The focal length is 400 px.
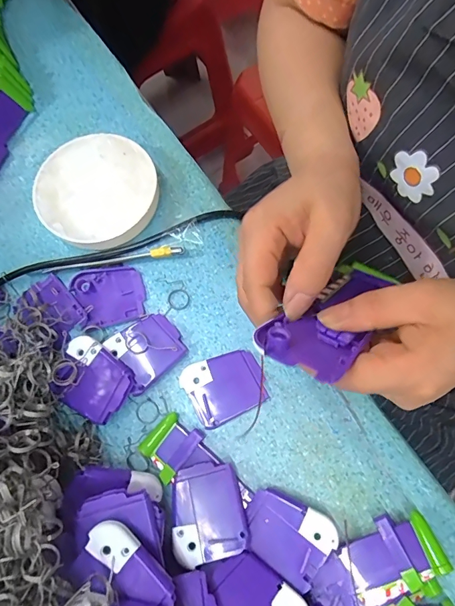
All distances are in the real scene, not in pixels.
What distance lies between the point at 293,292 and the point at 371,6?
182mm

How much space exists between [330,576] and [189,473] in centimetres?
11.9

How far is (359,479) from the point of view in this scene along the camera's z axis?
0.978 ft

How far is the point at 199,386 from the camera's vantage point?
0.32 metres

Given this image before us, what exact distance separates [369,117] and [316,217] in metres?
0.09

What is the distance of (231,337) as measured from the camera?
33.3 centimetres

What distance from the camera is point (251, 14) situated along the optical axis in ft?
3.99

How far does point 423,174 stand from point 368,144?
0.05 meters

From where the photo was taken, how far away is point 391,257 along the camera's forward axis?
332 mm

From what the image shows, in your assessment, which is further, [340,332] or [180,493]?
[180,493]

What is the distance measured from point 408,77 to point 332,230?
97mm

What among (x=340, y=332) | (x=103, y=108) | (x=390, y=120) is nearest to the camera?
(x=340, y=332)

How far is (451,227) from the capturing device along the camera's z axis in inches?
9.95

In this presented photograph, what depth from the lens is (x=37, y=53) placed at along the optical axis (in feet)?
1.38

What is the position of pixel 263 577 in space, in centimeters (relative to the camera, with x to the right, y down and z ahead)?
(2.4, 18.2, 26.3)

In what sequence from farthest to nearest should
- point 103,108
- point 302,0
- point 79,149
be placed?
1. point 103,108
2. point 79,149
3. point 302,0

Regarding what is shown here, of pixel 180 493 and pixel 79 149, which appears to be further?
pixel 79 149

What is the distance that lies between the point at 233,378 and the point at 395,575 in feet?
0.56

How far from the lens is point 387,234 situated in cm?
32.7

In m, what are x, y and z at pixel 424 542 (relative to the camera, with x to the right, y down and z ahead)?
(0.133, 0.161, 0.267)

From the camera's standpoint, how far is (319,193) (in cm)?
24.0

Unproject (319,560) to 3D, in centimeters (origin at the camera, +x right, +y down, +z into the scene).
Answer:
(6.3, 17.6, 26.9)

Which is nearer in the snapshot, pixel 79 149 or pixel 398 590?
pixel 398 590
